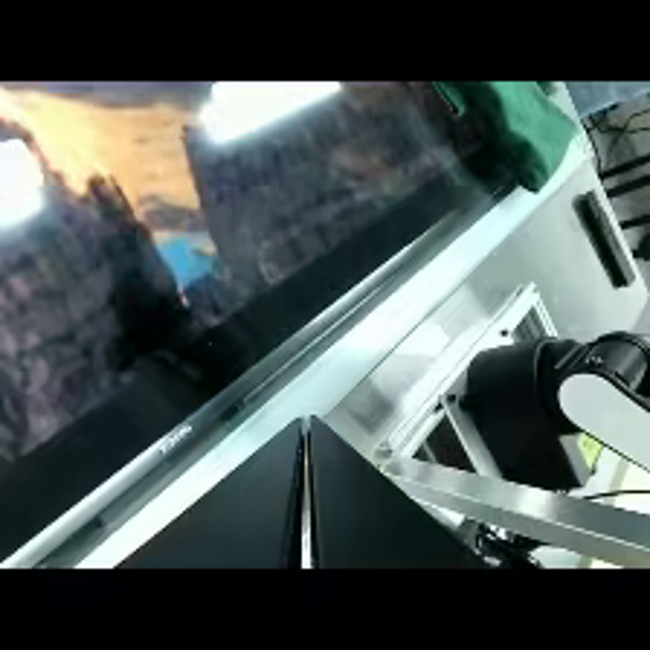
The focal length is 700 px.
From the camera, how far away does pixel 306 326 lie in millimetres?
563

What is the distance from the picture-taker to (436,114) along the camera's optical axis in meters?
0.752

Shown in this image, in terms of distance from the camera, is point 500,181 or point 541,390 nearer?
point 541,390

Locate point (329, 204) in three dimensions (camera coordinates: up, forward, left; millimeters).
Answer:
(114, 605, -23)

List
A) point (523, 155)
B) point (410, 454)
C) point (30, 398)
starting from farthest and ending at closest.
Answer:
point (523, 155), point (410, 454), point (30, 398)

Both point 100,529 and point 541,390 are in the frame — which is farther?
point 541,390

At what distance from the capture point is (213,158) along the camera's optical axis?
1.716 feet

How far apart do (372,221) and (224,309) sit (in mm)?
200

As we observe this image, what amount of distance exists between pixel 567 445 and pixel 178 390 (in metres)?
0.346

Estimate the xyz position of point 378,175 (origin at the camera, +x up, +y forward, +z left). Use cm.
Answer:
(15.3, 66.2, -7.2)

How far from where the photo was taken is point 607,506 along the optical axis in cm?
37.6

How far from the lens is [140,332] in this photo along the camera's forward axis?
45.8 centimetres

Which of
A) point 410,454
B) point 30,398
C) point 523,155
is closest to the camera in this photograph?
point 30,398

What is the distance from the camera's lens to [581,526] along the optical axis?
36.3cm

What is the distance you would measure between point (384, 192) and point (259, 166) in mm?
155

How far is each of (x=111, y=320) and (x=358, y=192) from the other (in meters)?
0.284

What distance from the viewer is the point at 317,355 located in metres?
0.553

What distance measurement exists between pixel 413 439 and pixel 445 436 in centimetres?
4.9

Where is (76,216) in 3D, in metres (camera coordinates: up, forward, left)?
(0.076, 0.438, 0.142)

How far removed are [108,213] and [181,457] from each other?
167 millimetres

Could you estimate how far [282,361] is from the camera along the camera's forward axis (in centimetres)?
53.8

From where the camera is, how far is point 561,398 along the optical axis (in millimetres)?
571

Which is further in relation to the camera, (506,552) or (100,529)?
(506,552)
